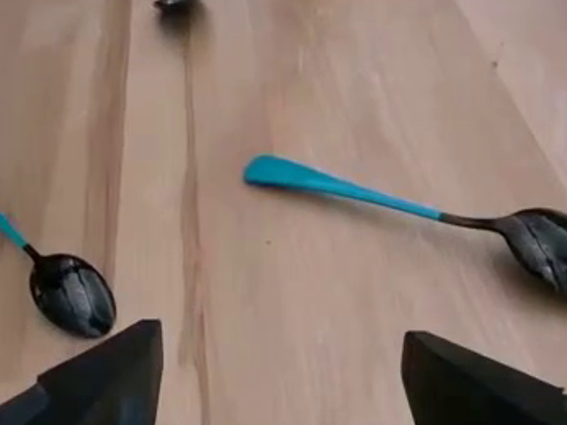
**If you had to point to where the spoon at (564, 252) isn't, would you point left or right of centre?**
Left

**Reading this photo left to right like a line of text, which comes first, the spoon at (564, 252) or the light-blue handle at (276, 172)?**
The light-blue handle

